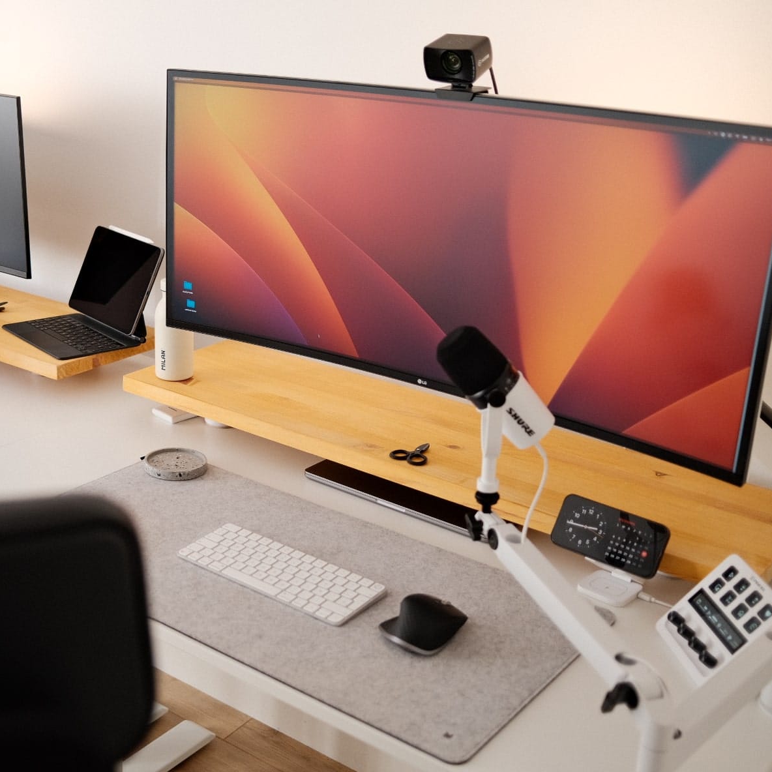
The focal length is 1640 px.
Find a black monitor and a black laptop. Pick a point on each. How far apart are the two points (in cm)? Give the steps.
Black monitor: at (491, 246), depth: about 227.9 cm
Black laptop: at (100, 300), depth: about 307.1 cm
Offset across the image: about 61.3 cm
Depth offset = 307.1 - 227.9 = 79.2 cm
Distance = sqrt(offset across the image^2 + depth offset^2) = sqrt(61.3^2 + 79.2^2) = 100.2 cm
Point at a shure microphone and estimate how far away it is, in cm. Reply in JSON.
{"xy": [494, 385], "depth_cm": 179.9}
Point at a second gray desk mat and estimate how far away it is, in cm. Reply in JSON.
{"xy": [352, 648], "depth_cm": 206.5}
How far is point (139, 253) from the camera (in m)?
2.953
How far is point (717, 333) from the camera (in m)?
2.096
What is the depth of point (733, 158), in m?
2.025
